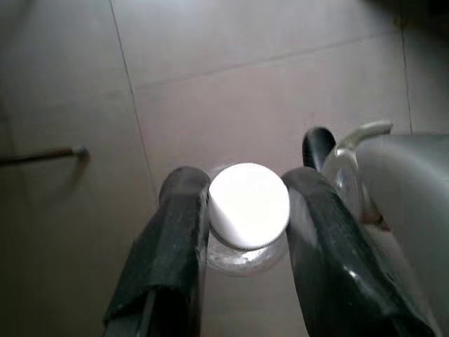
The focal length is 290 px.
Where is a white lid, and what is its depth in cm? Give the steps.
Position in the image: (248, 196)
Edge pixels: (249, 163), (249, 248)
Size in pixels = 248 - 163 = 85 px
Physical size ≈ 2.7 cm
Distance from the camera = focal length * physical size / size in pixels = 290 * 2.7 / 85 = 9.2 cm
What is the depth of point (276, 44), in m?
0.580
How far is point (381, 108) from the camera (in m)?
0.571
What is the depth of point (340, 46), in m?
0.565
